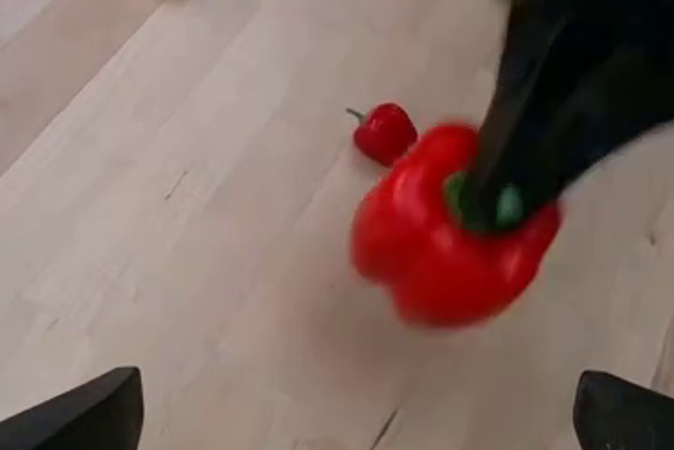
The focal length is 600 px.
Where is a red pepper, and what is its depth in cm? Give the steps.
Location: (456, 274)
Edges: (388, 174), (517, 295)
Size in pixels = sqrt((517 - 388)**2 + (295 - 174)**2) = 177 px
True size ~ 6.8 cm
Depth = focal length * true size / size in pixels = 600 * 6.8 / 177 = 23.1 cm
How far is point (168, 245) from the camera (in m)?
0.312
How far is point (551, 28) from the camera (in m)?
0.179
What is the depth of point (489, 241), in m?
0.222
